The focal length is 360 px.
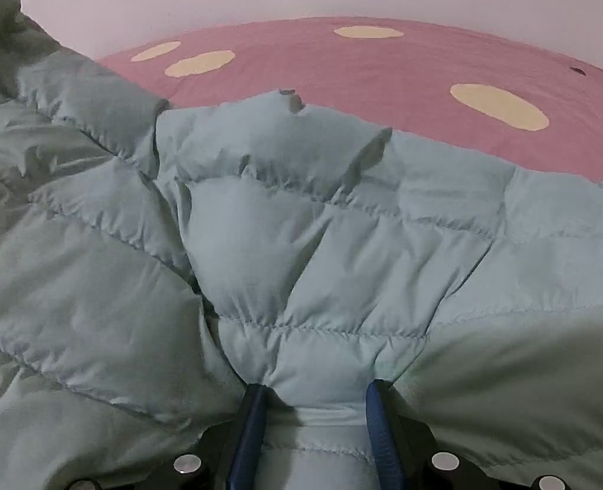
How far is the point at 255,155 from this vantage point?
0.147 metres

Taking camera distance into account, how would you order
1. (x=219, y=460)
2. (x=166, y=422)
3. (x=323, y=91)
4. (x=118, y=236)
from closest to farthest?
(x=219, y=460)
(x=166, y=422)
(x=118, y=236)
(x=323, y=91)

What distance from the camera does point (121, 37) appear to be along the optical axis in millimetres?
788

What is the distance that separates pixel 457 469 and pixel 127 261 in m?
0.128

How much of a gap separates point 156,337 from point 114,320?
0.052 feet

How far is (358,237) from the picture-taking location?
13.8cm

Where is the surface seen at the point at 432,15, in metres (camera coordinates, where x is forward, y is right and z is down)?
(0.585, 0.248, -0.471)

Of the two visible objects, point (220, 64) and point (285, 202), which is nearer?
point (285, 202)

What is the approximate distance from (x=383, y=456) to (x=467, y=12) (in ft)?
2.529

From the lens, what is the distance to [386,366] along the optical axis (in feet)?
0.365

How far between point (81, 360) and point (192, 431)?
1.68 inches

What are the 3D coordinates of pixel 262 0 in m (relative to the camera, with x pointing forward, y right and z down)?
(0.662, -0.088, -0.543)

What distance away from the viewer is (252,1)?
670 millimetres

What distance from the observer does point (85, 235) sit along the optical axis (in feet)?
0.423

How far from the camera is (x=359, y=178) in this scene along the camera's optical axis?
15.2cm

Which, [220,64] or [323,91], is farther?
[220,64]

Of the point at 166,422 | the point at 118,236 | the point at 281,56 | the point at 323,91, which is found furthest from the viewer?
the point at 281,56

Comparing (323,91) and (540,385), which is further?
(323,91)

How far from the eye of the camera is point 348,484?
0.282 feet

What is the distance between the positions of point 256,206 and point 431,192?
7.4 centimetres

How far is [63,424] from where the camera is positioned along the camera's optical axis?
0.254ft

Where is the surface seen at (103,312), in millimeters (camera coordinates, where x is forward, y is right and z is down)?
(110, -68, 20)

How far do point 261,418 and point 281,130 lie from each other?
0.112 m
